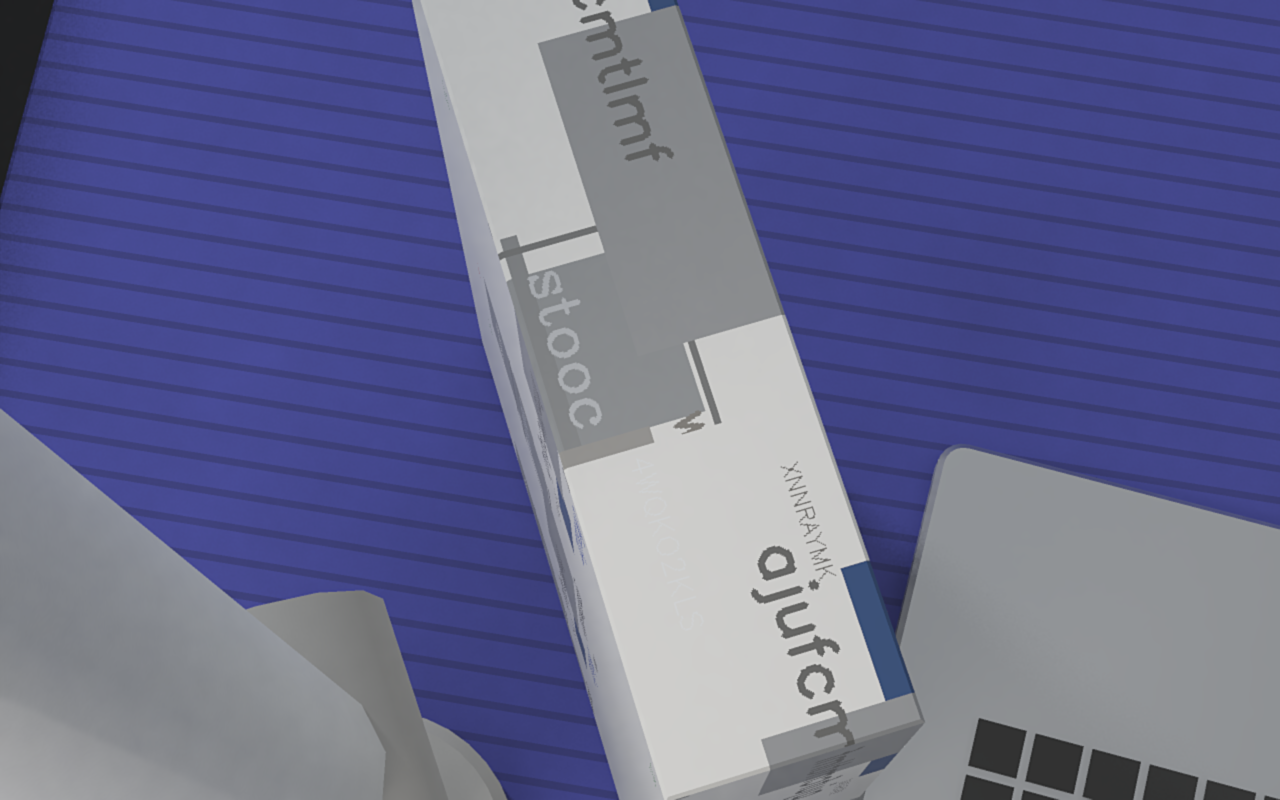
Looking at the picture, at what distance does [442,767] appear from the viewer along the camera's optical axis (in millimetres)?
672

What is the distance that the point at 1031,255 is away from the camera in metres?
0.761

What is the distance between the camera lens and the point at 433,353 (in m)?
0.749

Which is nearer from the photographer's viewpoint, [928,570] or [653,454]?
[653,454]

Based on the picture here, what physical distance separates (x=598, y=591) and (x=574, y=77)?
0.362ft

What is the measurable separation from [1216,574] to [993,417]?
0.092 metres

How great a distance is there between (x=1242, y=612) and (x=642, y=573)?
13.80 inches

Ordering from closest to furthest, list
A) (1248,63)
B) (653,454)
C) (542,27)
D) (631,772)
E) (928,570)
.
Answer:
(653,454) < (542,27) < (631,772) < (928,570) < (1248,63)

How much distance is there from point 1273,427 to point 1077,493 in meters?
0.078

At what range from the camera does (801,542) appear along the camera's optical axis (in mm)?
428

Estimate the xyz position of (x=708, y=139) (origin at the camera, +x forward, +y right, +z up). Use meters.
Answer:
(0.453, 0.015, 0.055)

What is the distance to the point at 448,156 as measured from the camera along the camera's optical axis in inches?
22.17

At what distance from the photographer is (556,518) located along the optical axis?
0.544 meters

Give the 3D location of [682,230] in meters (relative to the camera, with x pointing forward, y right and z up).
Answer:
(0.447, 0.009, 0.035)

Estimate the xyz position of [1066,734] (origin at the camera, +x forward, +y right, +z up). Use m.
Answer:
(0.699, 0.139, -0.109)

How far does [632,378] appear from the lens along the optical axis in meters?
0.438

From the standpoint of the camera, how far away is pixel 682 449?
433 mm

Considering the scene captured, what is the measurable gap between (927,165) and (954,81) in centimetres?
3.5

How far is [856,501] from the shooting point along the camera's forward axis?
2.409 feet

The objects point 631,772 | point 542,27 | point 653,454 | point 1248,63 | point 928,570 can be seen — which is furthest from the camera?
point 1248,63

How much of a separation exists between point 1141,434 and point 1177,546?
0.045 metres

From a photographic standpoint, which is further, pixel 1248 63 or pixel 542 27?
pixel 1248 63

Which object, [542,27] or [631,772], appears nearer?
[542,27]
